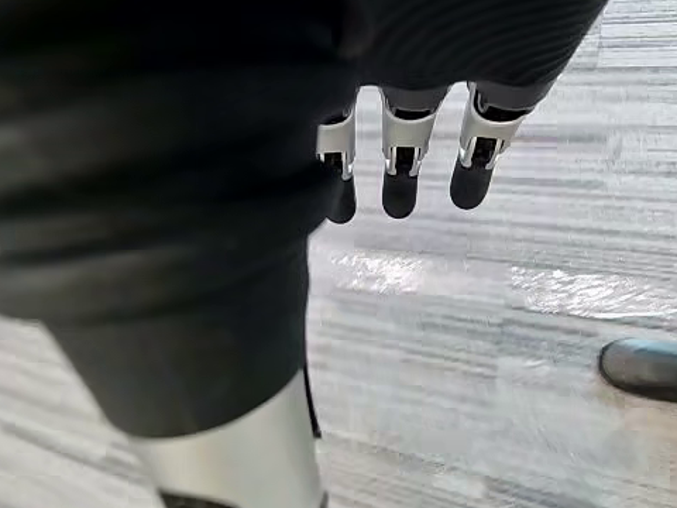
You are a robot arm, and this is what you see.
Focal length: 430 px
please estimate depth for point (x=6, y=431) About 82.1 cm from the camera.
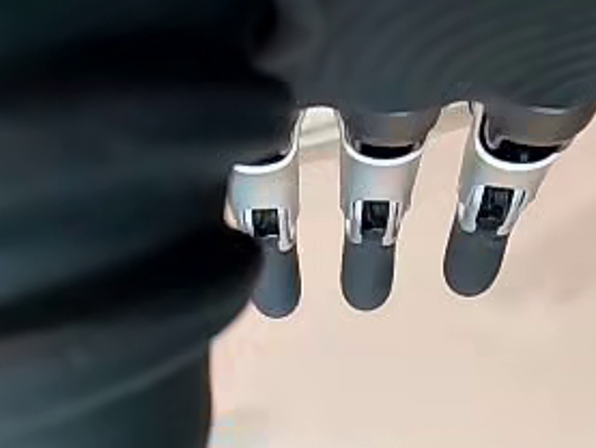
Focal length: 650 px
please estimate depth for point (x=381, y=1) About 7.1 cm from the camera.
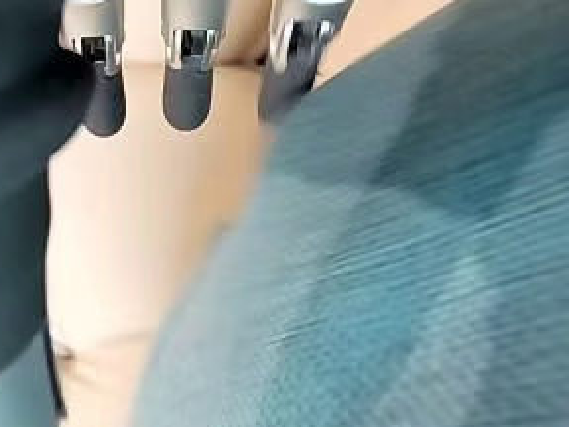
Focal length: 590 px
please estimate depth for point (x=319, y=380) About 11.7 cm from the camera.
